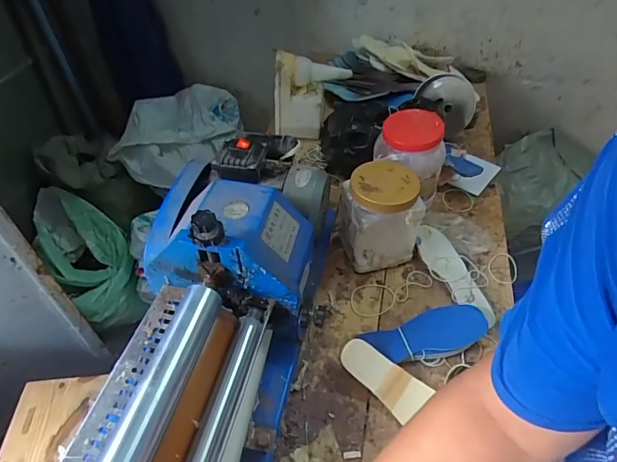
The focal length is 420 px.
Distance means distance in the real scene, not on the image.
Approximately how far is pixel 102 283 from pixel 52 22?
945mm

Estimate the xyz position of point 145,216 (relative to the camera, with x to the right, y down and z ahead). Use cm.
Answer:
(-57.4, -5.0, 147.1)

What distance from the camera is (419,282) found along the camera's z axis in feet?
2.564

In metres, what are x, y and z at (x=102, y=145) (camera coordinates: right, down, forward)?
(-0.829, -0.346, 1.681)

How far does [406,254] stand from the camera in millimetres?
795

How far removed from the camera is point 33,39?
142.7 centimetres

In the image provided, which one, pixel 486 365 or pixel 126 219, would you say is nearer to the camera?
pixel 486 365

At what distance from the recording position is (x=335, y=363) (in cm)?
67.6

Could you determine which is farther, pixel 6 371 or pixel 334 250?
pixel 6 371

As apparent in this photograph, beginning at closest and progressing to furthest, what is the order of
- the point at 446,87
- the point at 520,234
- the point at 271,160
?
the point at 271,160 < the point at 446,87 < the point at 520,234

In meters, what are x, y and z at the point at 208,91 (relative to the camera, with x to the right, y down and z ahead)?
(-0.358, -0.501, 1.499)

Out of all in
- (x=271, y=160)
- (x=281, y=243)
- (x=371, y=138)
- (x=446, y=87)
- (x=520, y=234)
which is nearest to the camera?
(x=281, y=243)

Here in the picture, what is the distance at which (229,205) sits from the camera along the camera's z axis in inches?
23.91

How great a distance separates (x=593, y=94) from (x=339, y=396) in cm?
132.4

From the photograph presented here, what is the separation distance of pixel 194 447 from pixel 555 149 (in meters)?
1.422

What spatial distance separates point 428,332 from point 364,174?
286mm

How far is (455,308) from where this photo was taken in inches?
27.81

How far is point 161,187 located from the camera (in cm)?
148.6

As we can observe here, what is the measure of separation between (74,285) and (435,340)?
3.779ft

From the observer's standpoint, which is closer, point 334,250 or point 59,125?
point 334,250

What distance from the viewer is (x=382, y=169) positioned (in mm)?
745

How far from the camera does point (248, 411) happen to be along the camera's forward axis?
1.725 ft

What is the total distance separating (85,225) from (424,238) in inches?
47.97
